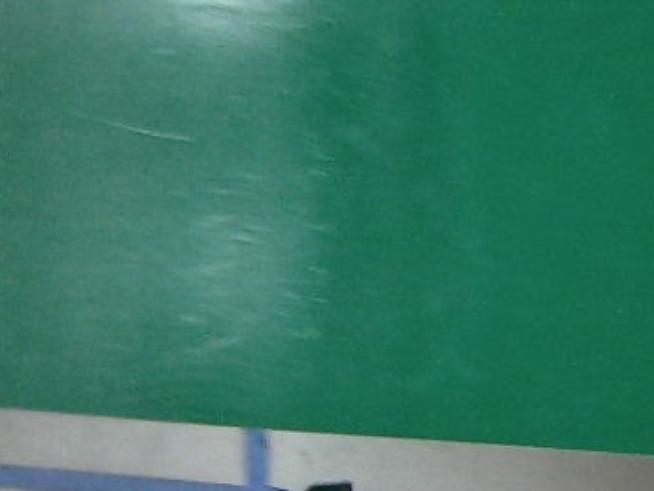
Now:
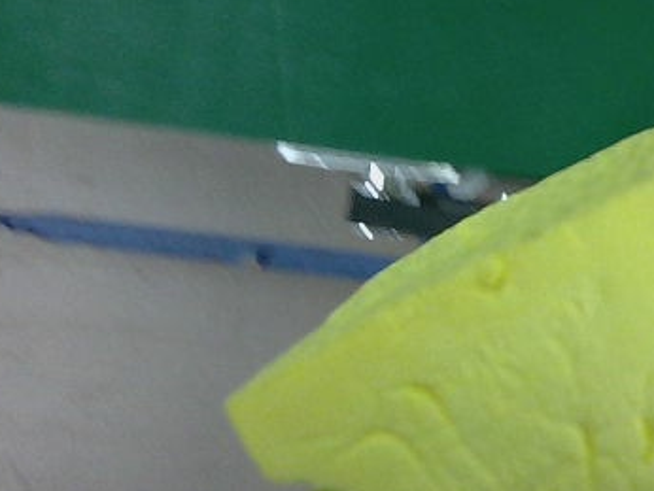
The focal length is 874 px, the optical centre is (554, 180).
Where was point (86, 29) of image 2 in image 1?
[633, 390]
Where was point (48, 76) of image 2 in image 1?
[604, 430]
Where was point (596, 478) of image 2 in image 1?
out of view
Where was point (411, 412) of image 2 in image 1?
out of view
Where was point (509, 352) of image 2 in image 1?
out of view
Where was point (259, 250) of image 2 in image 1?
out of view
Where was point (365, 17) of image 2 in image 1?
out of view
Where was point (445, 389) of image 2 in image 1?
out of view
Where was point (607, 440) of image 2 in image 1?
out of view
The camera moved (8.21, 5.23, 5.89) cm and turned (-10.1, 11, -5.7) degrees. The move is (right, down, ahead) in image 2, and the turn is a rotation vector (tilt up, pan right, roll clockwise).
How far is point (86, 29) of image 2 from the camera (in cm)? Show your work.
In image 1: (633, 390)
Lens distortion: small
Without the rotation = (633, 390) rotated by (10.1, -11, 5.7) degrees = (451, 231)
Shift in x = 451 - 86 = 365 px
Pixels from centre = 451 - 554 = -103 px
Depth = (focal length * move right - pixels from centre * move ahead) / shift = (874 * 8.21 - (-103) * 5.89) / 365 = (7175.54 - (-606.67)) / 365 = 7782.21 / 365 = 21.3 cm
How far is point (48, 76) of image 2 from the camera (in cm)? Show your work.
In image 1: (604, 430)
Lens distortion: small
Without the rotation = (604, 430) rotated by (10.1, -11, 5.7) degrees = (419, 266)
Shift in x = 419 - 48 = 371 px
Pixels from centre = 419 - 554 = -135 px
Depth = (focal length * move right - pixels from centre * move ahead) / shift = (874 * 8.21 - (-135) * 5.89) / 371 = (7175.54 - (-795.15)) / 371 = 7970.69 / 371 = 21.5 cm
